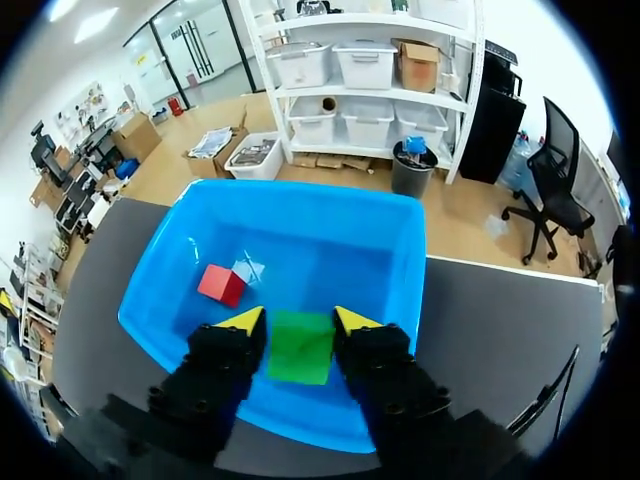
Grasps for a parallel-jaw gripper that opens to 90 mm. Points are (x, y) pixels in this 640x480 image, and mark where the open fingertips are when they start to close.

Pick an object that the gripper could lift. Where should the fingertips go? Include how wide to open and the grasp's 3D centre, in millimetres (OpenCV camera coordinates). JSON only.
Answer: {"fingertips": [[203, 319], [249, 259]], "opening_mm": 78, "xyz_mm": [-80, 55, 191]}

